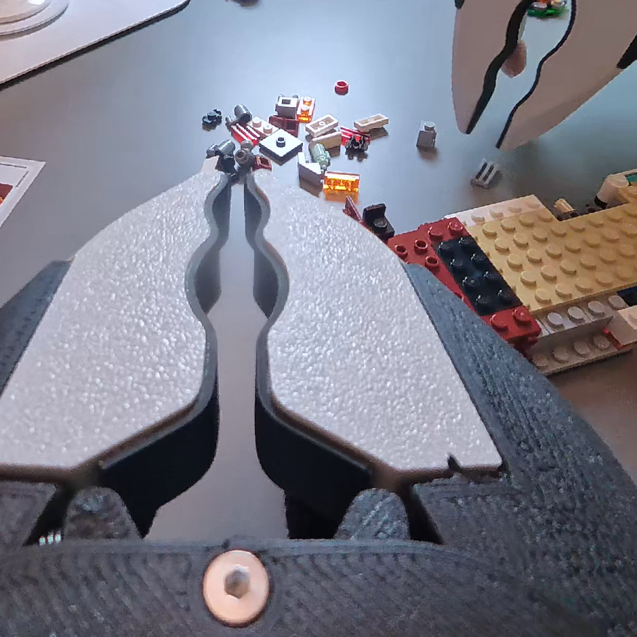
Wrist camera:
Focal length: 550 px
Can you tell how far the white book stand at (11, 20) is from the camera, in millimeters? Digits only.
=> 309
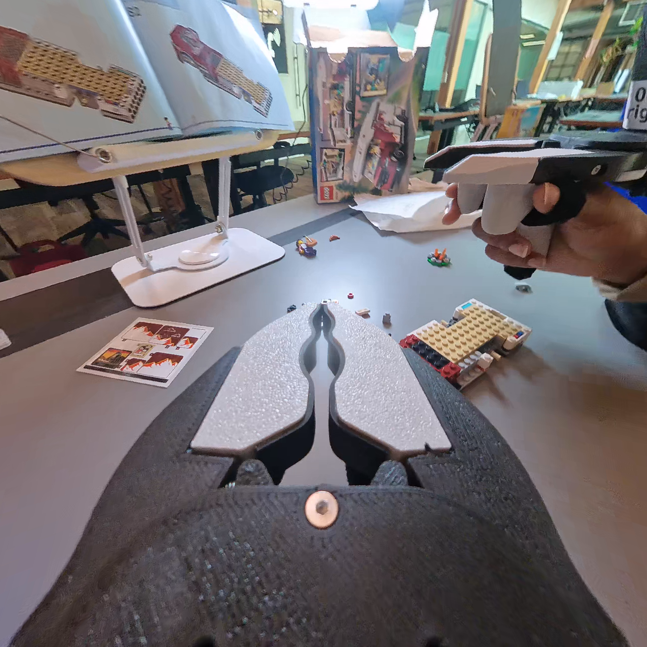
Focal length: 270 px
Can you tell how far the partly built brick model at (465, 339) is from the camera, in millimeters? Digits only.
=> 258
